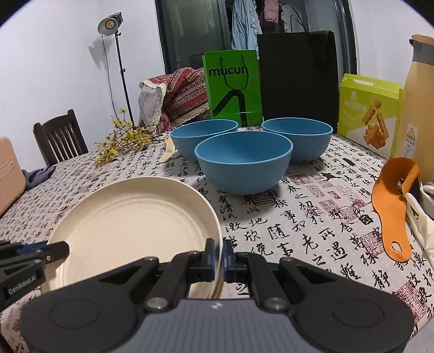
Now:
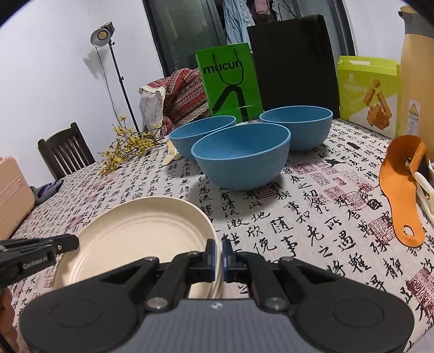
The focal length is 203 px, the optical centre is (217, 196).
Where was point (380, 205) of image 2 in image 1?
[371, 221]
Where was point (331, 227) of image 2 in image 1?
[325, 238]
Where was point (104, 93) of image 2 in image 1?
[104, 83]
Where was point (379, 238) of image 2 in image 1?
[369, 251]
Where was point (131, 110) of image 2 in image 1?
[128, 103]
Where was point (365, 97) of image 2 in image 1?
[365, 116]
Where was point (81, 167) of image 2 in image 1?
[74, 156]
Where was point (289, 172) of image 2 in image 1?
[286, 182]
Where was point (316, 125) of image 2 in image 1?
[317, 139]
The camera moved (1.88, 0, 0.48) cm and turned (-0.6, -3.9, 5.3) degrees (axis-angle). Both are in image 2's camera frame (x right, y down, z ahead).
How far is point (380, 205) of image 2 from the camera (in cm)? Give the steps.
Same point in image 1: (371, 221)
Lens distortion: too large to triangulate
Depth by eye ~ 20.0 cm
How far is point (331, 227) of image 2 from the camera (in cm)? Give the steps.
Same point in image 1: (325, 238)
Lens distortion: too large to triangulate
Depth by eye ~ 20.3 cm
